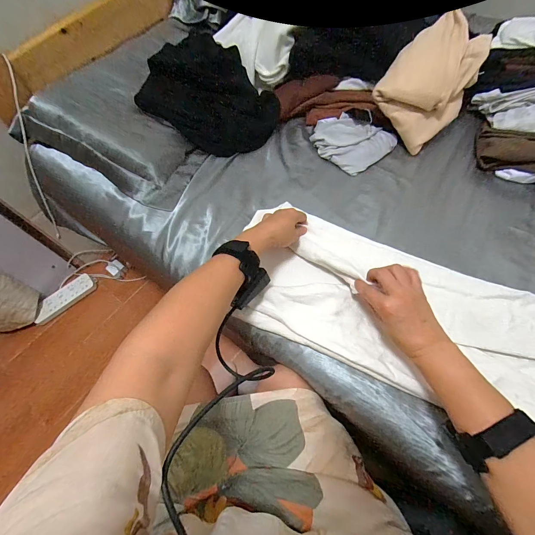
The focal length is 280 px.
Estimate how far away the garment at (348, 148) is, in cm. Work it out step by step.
Opposite edges: (315, 124), (381, 159)
Actual size ≈ 16.0 cm
Apparent size = sqrt((381 - 315)^2 + (159 - 124)^2) = 75 px
Distance from the camera = focal length * actual size / apparent size = 280 * 16.0 / 75 = 59.7 cm
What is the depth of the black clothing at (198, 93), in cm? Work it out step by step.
Opposite edges: (152, 55), (271, 135)
Actual size ≈ 33.0 cm
Apparent size = sqrt((271 - 152)^2 + (135 - 55)^2) = 143 px
Distance from the camera = focal length * actual size / apparent size = 280 * 33.0 / 143 = 64.6 cm
